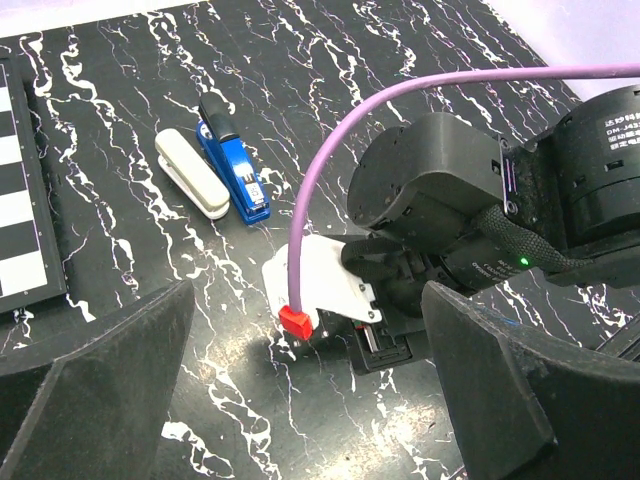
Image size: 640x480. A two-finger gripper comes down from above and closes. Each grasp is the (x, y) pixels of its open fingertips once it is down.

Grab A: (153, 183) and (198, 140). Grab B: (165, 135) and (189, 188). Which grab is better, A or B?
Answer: A

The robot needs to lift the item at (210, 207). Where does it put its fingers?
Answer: [[170, 190], [214, 166]]

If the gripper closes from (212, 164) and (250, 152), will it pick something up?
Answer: Yes

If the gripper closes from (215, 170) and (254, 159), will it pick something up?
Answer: Yes

